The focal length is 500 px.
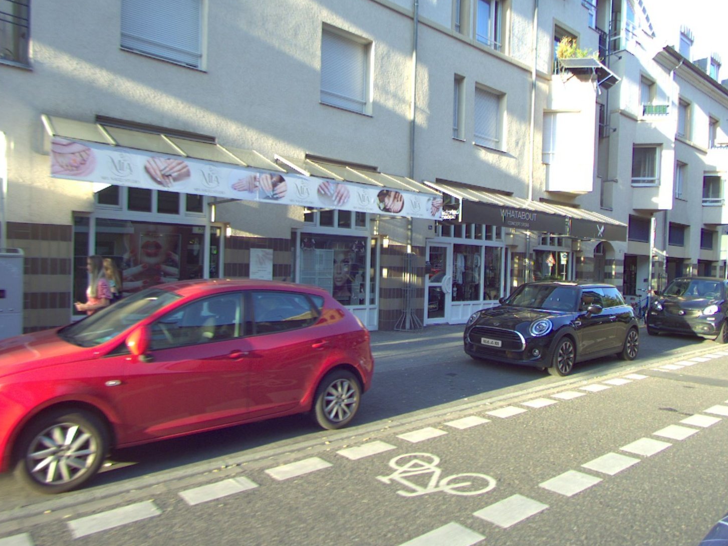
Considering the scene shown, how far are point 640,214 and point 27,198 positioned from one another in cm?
2351

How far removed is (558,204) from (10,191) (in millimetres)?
13997

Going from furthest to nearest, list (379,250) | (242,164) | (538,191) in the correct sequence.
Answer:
(538,191)
(379,250)
(242,164)

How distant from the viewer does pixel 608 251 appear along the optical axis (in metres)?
19.9

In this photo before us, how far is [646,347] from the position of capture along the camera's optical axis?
1077 centimetres

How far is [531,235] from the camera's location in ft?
51.1

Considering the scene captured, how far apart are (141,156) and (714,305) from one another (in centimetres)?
1327

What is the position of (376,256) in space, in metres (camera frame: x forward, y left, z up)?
(11.93, -0.28, 0.38)

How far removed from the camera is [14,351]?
3.60 m

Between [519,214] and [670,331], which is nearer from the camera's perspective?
[519,214]

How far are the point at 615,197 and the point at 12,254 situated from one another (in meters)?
19.2

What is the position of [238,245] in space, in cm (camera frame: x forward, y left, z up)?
(931, 239, 51)

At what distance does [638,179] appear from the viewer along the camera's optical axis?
23.0 m

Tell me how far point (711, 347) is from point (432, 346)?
641 cm

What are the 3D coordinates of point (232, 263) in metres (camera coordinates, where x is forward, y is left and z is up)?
(9.26, 2.50, 0.16)

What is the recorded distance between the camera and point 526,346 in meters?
7.79

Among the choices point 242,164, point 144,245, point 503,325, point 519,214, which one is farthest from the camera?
point 519,214

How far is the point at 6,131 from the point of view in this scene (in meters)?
6.93

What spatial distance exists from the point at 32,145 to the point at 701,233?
90.8 feet

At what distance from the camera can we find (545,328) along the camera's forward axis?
7.82m

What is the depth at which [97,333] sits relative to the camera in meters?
3.89

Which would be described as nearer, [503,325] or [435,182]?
[503,325]

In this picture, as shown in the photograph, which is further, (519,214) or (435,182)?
(519,214)
